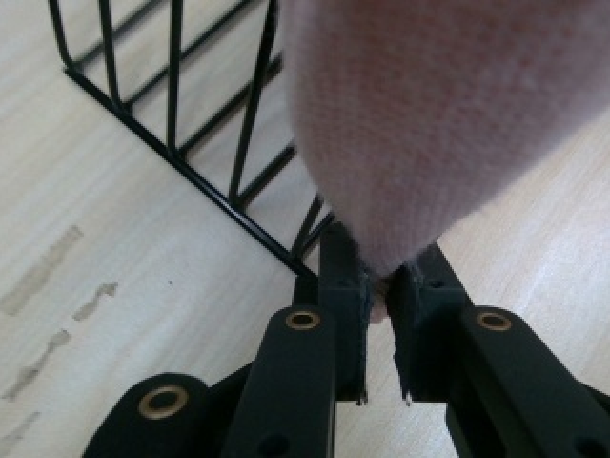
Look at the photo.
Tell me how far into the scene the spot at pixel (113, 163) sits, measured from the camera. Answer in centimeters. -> 17.3 cm
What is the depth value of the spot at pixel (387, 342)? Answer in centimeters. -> 14.7 cm
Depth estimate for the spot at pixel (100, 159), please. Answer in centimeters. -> 17.4 cm
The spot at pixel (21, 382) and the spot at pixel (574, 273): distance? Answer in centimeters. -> 20.7 cm
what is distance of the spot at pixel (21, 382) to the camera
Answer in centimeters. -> 15.2 cm
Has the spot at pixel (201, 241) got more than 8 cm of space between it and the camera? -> yes
